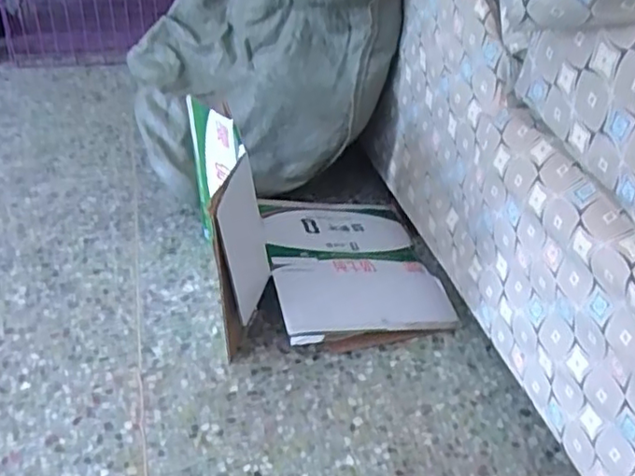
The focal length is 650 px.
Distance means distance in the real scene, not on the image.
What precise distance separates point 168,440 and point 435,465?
402mm

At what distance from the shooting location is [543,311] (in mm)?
920

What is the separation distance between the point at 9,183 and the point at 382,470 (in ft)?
3.548

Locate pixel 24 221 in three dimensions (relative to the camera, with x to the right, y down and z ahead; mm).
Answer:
(-630, -35, 1399)

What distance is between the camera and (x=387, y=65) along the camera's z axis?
4.233 ft

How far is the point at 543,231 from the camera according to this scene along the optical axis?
871 mm

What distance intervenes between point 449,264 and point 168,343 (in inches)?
20.47

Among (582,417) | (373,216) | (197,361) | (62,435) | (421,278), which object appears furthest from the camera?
(373,216)

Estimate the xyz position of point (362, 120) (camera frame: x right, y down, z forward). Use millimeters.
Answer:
(94, -244, 1353)

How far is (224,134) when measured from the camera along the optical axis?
1092 mm

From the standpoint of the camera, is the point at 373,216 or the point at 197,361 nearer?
the point at 197,361

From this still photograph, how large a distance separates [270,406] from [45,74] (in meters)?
1.466

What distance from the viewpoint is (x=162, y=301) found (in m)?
1.213

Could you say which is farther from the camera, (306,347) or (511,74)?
(306,347)

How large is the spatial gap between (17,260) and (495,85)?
0.941 metres

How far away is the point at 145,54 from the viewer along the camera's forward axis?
4.857 feet

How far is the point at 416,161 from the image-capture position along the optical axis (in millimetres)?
1277

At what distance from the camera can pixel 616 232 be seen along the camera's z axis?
0.765 m

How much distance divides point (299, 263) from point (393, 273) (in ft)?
0.605

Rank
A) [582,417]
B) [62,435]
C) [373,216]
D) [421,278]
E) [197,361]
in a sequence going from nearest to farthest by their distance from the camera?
[582,417], [62,435], [197,361], [421,278], [373,216]

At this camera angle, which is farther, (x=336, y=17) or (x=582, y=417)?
(x=336, y=17)

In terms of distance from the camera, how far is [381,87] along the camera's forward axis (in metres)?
1.312

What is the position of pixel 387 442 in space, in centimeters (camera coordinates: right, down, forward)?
(10.6, 31.3, 99.3)
